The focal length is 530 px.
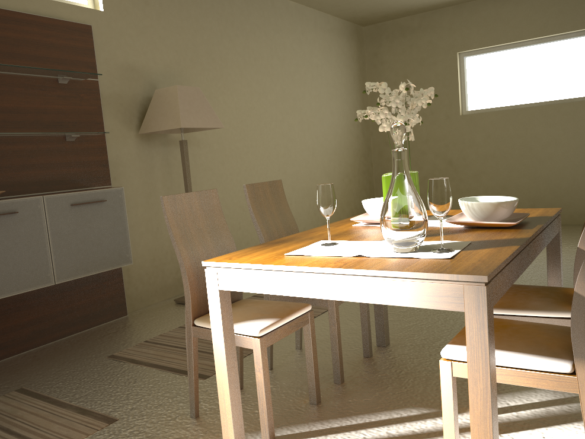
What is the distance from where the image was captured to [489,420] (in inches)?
54.9

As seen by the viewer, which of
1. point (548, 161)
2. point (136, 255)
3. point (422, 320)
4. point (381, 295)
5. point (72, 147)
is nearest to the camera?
point (381, 295)

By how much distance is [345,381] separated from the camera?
264 centimetres

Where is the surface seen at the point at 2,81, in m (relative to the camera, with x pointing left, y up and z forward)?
(1.88, 0.89, 3.43)

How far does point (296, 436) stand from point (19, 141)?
2681mm

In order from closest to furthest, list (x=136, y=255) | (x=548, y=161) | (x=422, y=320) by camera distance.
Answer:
(x=422, y=320) → (x=136, y=255) → (x=548, y=161)

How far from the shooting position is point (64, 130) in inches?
149

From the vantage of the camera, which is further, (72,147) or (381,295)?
(72,147)

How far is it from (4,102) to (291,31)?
369 centimetres

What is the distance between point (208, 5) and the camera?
5.08m

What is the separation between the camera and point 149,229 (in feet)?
14.6

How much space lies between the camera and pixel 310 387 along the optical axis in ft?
7.95

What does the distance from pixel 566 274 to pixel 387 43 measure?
181 inches

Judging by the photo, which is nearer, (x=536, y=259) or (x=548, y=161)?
(x=536, y=259)

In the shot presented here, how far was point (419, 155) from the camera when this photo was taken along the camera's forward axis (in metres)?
7.63

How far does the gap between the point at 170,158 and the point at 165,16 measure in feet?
4.07

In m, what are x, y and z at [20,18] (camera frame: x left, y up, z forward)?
(1.82, 1.34, 3.53)

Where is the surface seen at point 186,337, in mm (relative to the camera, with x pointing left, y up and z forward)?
(469, -523, 2340)

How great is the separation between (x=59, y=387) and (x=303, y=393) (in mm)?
1374

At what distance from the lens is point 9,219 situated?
312 cm

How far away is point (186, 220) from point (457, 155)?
5.73 m

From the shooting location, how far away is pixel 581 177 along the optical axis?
6506 millimetres
